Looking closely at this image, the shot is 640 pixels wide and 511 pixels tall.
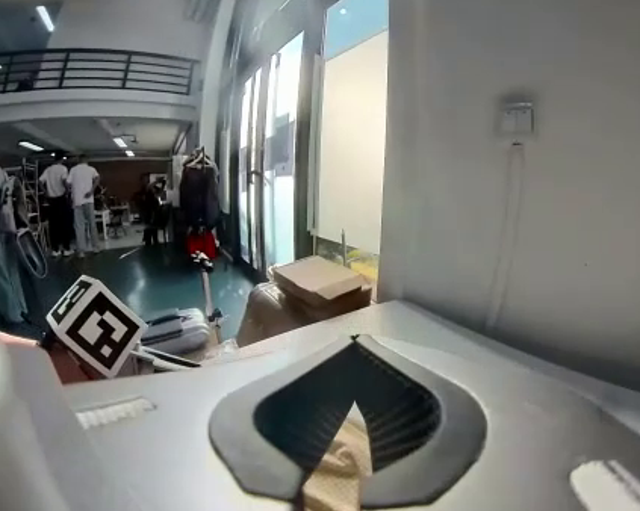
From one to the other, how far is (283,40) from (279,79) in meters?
0.360

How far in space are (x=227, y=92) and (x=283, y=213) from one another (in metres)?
2.296

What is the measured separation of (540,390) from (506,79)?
661 millimetres

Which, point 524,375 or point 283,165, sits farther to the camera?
point 283,165

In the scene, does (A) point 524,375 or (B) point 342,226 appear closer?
(A) point 524,375

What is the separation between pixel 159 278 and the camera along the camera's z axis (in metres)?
2.591

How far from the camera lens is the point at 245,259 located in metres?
2.642

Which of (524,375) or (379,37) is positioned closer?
(524,375)

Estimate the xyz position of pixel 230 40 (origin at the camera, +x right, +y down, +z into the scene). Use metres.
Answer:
(-1.577, -3.305, 2.653)

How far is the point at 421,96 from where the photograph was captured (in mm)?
498

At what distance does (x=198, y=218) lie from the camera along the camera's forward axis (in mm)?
2529

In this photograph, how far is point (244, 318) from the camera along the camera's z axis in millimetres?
885

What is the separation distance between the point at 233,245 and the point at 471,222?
2812 mm

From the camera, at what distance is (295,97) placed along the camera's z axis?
1.435 meters

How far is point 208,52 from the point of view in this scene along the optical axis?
2690 mm

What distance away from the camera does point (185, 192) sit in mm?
2553

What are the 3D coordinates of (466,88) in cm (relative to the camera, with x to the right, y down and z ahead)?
(35.1, -41.0, 39.8)

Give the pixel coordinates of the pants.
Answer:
[329, 492]
